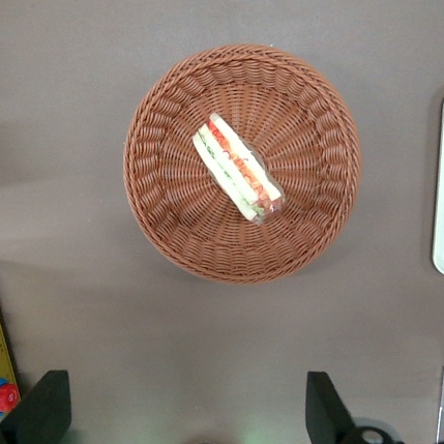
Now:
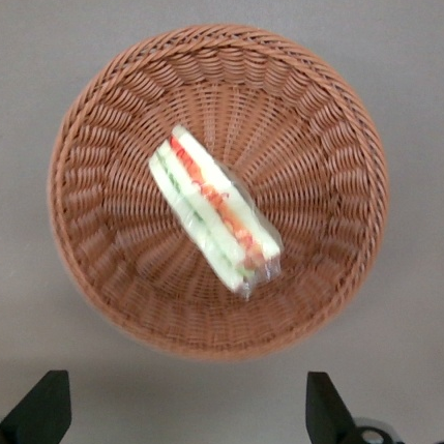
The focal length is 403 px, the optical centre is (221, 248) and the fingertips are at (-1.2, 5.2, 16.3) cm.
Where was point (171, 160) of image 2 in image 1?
[208, 137]
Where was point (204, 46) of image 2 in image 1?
[233, 59]
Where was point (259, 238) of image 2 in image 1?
[267, 187]
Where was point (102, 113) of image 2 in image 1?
[162, 104]
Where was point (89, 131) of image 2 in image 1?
[153, 117]
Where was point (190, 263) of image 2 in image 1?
[219, 214]
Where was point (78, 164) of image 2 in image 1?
[144, 139]
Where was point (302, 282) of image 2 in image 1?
[301, 229]
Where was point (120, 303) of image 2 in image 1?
[168, 241]
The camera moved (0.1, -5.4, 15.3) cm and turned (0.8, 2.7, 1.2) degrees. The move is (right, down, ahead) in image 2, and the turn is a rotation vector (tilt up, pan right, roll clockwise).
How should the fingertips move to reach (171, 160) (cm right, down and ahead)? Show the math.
Match in image 1: (208, 137)
Lens distortion: small
Corrected for the turn = (208, 137) rotated by (-0.8, -2.7, -1.2) degrees = (187, 143)
Disparity in y = 143 - 160 = -17 px
Pixels from centre = 143 - 248 = -105 px
Depth = (focal length · move down - pixels from centre · move ahead) / disparity = (403 · (-5.4) - (-105) · 15.3) / (-17) = (-2176.2 - (-1606.5)) / (-17) = -569.7 / (-17) = 33.5 cm
Right of the camera = (x - centre x) · depth / focal length = (171 - 221) · 33.5 / 403 = -4.2 cm
Down from the camera = (y - centre y) · depth / focal length = (160 - 248) · 33.5 / 403 = -7.3 cm
From the fingertips = (right, down, depth) - fingertips = (-4.2, -7.3, 33.5) - (-1.2, 5.2, 16.3) = (-3.0, -12.5, 17.2) cm
Would the fingertips close on that exact spot? no
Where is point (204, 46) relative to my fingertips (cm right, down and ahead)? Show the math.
Match in image 1: (233, 59)
Lens distortion: small
Corrected for the turn = (233, 59) rotated by (-0.8, -2.7, -1.2) degrees = (210, 66)
Disparity in y = 66 - 46 = 20 px
Pixels from centre = 66 - 248 = -182 px
Depth = (focal length · move down - pixels from centre · move ahead) / disparity = (403 · (-5.4) - (-182) · 15.3) / 20 = (-2176.2 - (-2784.6)) / 20 = 608.4 / 20 = 30.4 cm
Right of the camera ≈ -1.3 cm
Down from the camera ≈ -15.4 cm
From the fingertips = (right, down, depth) - fingertips = (-1.3, -15.4, 30.4) - (-1.2, 5.2, 16.3) = (-0.1, -20.6, 14.1) cm
Would the fingertips close on that exact spot? no
